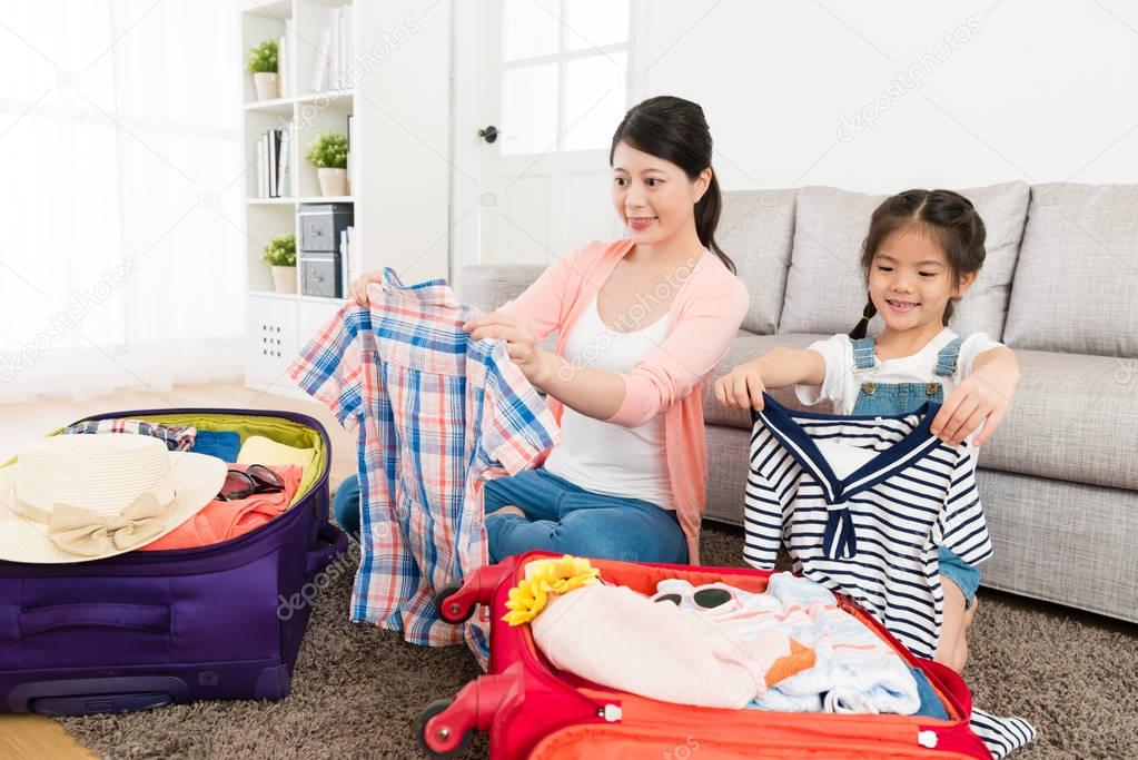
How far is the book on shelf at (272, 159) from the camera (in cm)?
330.1
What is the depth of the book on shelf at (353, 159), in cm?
306.8
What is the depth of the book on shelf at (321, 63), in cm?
314.3
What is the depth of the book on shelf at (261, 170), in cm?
335.4
